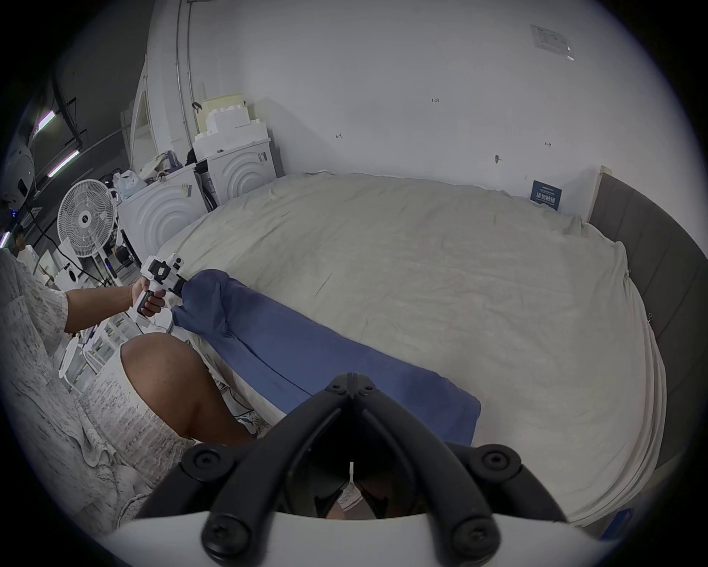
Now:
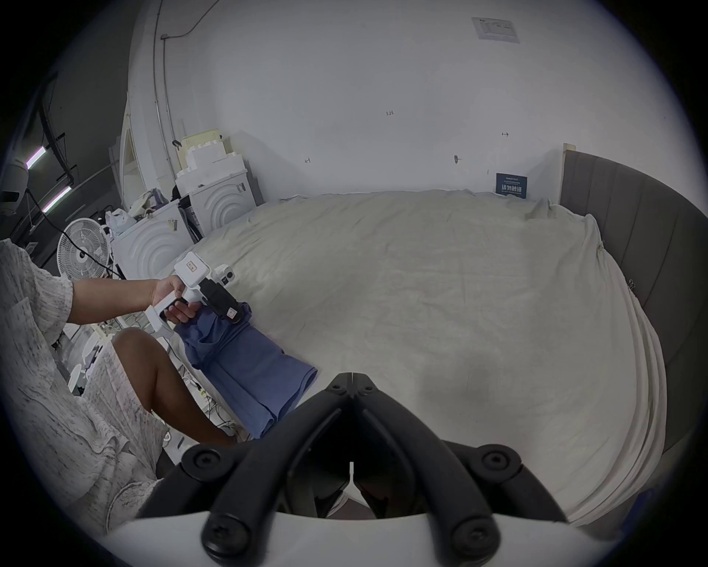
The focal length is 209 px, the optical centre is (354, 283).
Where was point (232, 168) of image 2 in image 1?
[255, 135]
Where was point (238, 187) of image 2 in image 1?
[259, 156]
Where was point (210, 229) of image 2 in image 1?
[227, 197]
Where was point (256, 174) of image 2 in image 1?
[279, 144]
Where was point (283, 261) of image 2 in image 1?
[325, 242]
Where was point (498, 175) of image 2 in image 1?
[535, 182]
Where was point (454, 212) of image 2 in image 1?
[498, 215]
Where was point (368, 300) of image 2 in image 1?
[434, 300]
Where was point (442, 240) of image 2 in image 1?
[494, 243]
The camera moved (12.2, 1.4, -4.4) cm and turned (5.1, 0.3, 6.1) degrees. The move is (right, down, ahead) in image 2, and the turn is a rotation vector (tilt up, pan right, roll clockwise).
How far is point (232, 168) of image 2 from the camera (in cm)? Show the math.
Match in image 1: (255, 135)
Lens distortion: too large to triangulate
Depth by eye ≈ 136.3 cm
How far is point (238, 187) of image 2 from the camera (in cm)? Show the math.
Match in image 1: (259, 156)
Lens distortion: too large to triangulate
Depth by eye ≈ 142.1 cm
